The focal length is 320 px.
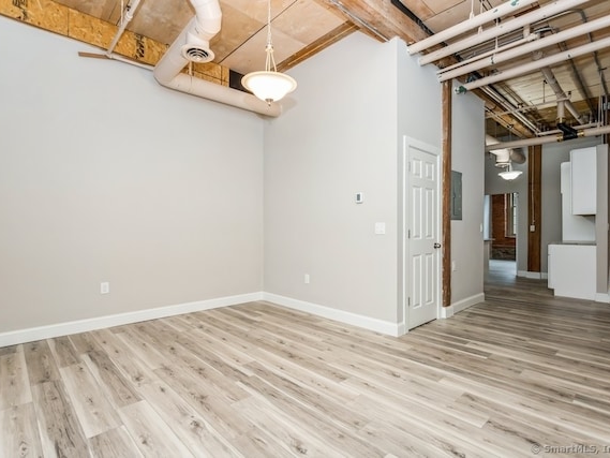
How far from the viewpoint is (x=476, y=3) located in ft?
10.7

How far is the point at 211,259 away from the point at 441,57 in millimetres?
3949

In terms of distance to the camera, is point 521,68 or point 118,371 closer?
point 118,371

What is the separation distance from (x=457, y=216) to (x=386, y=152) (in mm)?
1670

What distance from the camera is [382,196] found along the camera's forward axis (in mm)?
3683

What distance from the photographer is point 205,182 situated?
4.78 m

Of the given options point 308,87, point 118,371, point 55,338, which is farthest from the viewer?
point 308,87

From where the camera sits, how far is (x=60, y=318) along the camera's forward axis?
3.67 metres

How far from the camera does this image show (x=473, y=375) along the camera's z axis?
8.46 ft

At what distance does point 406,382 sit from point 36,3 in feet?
17.1

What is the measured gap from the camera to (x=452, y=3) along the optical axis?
3.30 metres

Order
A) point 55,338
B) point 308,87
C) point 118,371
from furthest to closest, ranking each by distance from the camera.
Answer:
point 308,87, point 55,338, point 118,371

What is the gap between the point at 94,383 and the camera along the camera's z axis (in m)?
2.53

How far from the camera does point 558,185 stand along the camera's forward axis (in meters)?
7.64

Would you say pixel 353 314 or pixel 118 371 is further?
pixel 353 314

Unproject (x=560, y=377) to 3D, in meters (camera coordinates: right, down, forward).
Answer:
(2.05, 1.19, 2.53)

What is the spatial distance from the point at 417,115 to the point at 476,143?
69.4 inches

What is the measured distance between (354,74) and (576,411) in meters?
3.82

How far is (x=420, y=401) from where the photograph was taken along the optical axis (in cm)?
221

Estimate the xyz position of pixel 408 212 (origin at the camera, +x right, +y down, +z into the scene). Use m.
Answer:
(1.21, -0.19, 3.71)

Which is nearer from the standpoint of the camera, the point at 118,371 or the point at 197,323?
the point at 118,371

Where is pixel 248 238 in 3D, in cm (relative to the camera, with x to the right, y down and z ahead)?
(-90, 15, 524)

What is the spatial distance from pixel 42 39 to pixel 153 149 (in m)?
1.51
